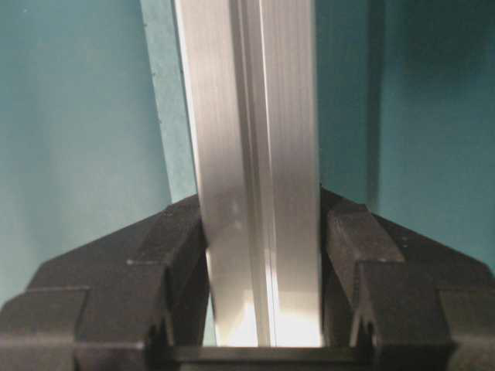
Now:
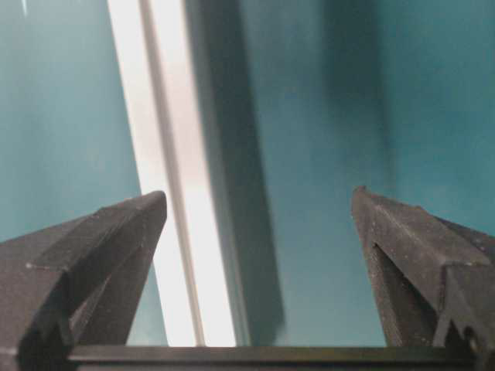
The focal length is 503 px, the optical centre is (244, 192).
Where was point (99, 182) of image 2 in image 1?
[104, 98]
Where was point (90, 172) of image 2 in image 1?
[92, 85]
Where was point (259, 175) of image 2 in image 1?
hidden
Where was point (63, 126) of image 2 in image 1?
[54, 19]
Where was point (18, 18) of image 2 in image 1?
out of view
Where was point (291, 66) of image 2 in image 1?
out of view
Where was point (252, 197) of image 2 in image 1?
hidden
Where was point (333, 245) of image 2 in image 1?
[389, 196]
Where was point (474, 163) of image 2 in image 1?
out of view
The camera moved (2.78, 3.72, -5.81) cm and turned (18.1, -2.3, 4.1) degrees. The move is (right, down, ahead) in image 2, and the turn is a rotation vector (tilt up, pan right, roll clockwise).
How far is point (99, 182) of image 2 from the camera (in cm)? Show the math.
Match in image 1: (104, 98)
Lens distortion: small
Without the rotation = (104, 98) rotated by (-18.1, 2.3, -4.1) degrees = (126, 268)
Parallax in y = 268 − 182 = 86 px
Pixels from centre = 268 − 192 = 76 px
Depth = (focal length × move down − pixels from centre × move ahead) / parallax = (503 × 3.72 − 76 × (-5.81)) / 86 = (1871.16 − (-441.56)) / 86 = 2312.72 / 86 = 26.9 cm
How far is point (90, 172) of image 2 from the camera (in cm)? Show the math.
Match in image 1: (92, 85)
Lens distortion: small
Without the rotation = (92, 85) rotated by (-18.1, 2.3, -4.1) degrees = (114, 256)
Parallax in y = 256 − 172 = 84 px
Pixels from centre = 256 − 192 = 64 px
Depth = (focal length × move down − pixels from centre × move ahead) / parallax = (503 × 3.72 − 64 × (-5.81)) / 84 = (1871.16 − (-371.84)) / 84 = 2243 / 84 = 26.7 cm
